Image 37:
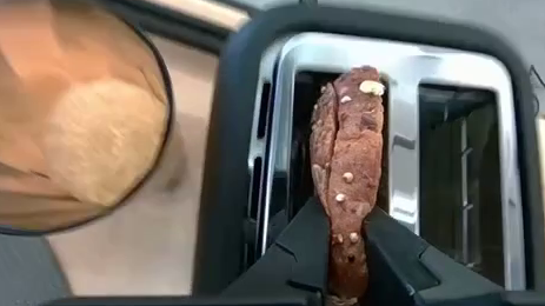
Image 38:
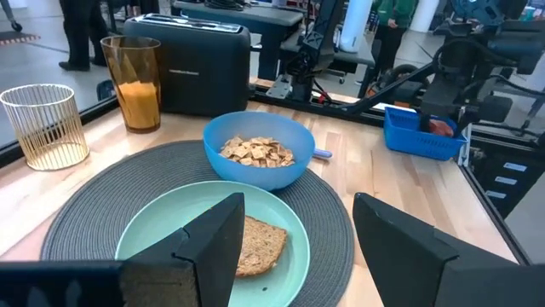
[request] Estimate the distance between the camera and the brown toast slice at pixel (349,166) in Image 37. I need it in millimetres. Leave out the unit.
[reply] 98
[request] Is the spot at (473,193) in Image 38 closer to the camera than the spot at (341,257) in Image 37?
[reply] No.
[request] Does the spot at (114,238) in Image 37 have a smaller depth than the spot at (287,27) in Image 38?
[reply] Yes.
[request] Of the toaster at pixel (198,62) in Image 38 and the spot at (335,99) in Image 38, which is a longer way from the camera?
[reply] spot at (335,99) in Image 38
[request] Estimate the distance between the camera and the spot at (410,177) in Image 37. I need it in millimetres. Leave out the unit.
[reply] 127
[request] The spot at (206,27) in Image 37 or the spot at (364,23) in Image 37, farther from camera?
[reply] spot at (206,27) in Image 37
